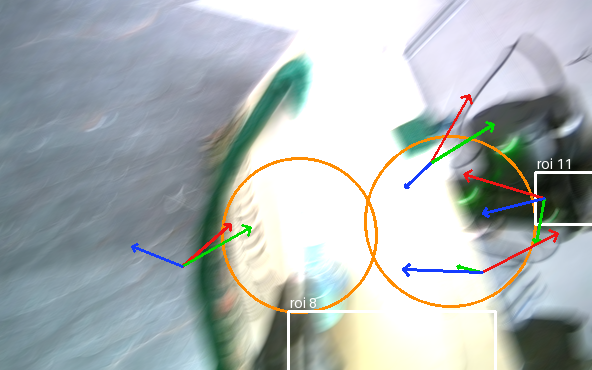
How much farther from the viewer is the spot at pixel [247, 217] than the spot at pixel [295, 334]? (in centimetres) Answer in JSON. {"result_cm": 5.0}
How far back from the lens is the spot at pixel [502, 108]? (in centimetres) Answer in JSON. {"result_cm": 19.8}
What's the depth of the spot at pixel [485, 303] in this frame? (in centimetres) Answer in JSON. {"result_cm": 18.7}
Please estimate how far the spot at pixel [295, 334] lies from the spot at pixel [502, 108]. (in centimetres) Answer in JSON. {"result_cm": 26.2}
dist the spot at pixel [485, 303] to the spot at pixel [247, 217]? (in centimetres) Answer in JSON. {"result_cm": 22.7}
